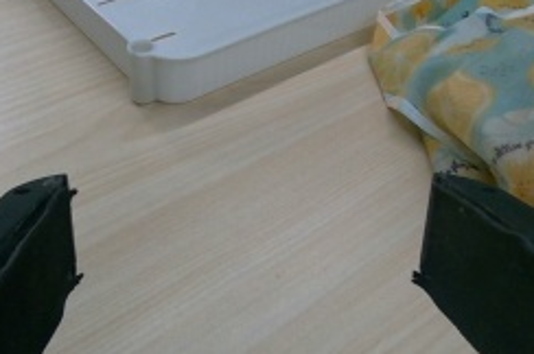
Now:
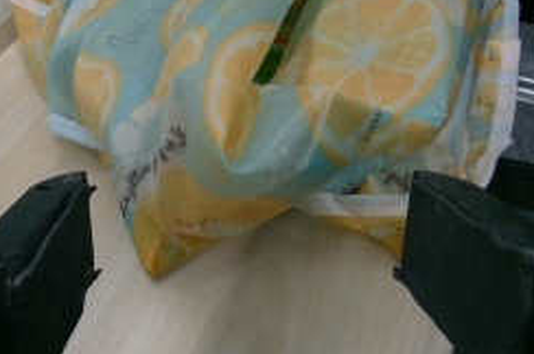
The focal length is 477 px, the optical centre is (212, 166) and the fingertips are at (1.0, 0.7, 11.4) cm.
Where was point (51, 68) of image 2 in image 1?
[418, 73]
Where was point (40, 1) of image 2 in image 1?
[393, 26]
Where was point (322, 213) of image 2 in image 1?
out of view
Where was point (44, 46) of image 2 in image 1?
[405, 57]
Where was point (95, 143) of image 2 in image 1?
[429, 128]
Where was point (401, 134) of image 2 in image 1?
out of view
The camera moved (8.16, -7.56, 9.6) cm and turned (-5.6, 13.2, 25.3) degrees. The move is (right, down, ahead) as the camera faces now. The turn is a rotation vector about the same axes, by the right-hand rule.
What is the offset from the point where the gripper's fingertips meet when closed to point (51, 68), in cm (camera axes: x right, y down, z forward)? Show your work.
In image 1: (418, 73)
Lens distortion: small
Without the rotation = (418, 73) rotated by (5.6, -13.2, -25.3) degrees = (239, -23)
Parallax in x = 239 - 51 = 188 px
Pixels from centre = 239 - 212 = 27 px
Depth = (focal length * move right - pixels from centre * move ahead) / parallax = (477 * 8.16 - 27 * 9.6) / 188 = (3892.32 - 259.2) / 188 = 3633.12 / 188 = 19.3 cm
Right of the camera = (x - centre x) * depth / focal length = (51 - 212) * 19.3 / 477 = -6.5 cm
Down from the camera = (y - centre y) * depth / focal length = (68 - 166) * 19.3 / 477 = -4.0 cm
From the fingertips = (right, down, depth) - fingertips = (-6.5, -4.0, 19.3) - (1.0, 0.7, 11.4) = (-7.5, -4.7, 7.9) cm
If I closed now, would that point be between the fingertips? no
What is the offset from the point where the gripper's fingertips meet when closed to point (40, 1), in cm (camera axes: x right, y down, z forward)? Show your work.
In image 1: (393, 26)
Lens distortion: small
Without the rotation = (393, 26) rotated by (5.6, -13.2, -25.3) degrees = (198, -59)
Parallax in x = 198 - 40 = 158 px
Pixels from centre = 198 - 212 = -14 px
Depth = (focal length * move right - pixels from centre * move ahead) / parallax = (477 * 8.16 - (-14) * 9.6) / 158 = (3892.32 - (-134.4)) / 158 = 4026.72 / 158 = 25.5 cm
Right of the camera = (x - centre x) * depth / focal length = (40 - 212) * 25.5 / 477 = -9.2 cm
Down from the camera = (y - centre y) * depth / focal length = (1 - 166) * 25.5 / 477 = -8.8 cm
From the fingertips = (right, down, depth) - fingertips = (-9.2, -8.8, 25.5) - (1.0, 0.7, 11.4) = (-10.2, -9.5, 14.1) cm
If I closed now, would that point be between the fingertips? no
